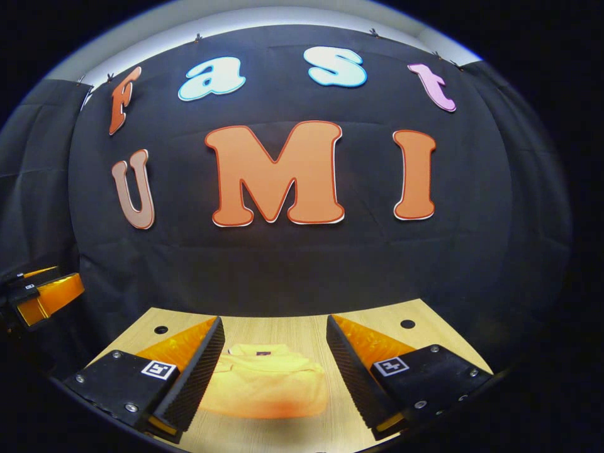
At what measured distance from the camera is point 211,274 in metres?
0.568

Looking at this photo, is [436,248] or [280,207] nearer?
[280,207]

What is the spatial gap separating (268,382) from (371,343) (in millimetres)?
411

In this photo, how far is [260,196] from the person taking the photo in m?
0.500

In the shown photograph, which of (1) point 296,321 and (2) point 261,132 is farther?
(1) point 296,321

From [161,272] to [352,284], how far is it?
64.8 cm

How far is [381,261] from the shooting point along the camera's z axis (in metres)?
0.573

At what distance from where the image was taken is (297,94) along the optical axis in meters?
0.431

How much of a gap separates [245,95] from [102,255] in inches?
33.95

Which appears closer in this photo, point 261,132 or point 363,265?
point 261,132

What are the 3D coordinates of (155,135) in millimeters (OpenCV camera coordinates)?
(-429, -326, 436)

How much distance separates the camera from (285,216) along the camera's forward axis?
519mm

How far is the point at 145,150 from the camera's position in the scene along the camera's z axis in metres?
0.443

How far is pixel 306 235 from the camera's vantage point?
1.765ft

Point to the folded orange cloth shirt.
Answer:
(265, 391)

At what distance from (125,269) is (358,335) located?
849 mm

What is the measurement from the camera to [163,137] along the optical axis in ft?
1.448

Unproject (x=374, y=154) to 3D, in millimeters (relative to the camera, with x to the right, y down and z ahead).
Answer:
(195, -212, 479)
